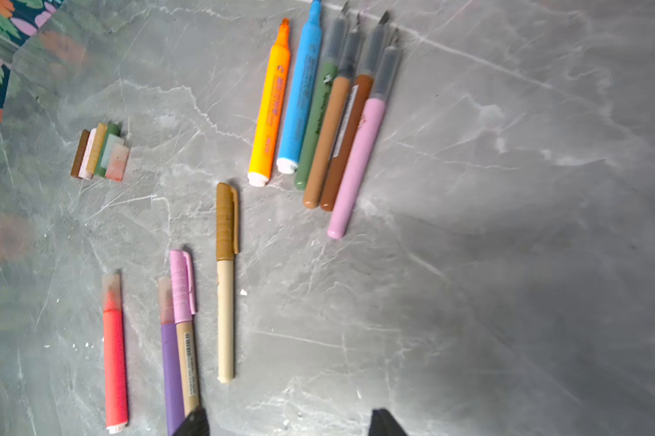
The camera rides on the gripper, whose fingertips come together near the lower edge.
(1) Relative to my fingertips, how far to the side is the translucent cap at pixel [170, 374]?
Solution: From here, 8.4 centimeters left.
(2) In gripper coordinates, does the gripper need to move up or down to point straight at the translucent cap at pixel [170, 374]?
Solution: Move the gripper down.
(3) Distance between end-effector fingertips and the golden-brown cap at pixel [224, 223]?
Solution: About 15.5 centimeters.
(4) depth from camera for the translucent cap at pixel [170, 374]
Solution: Around 22.5 centimeters.
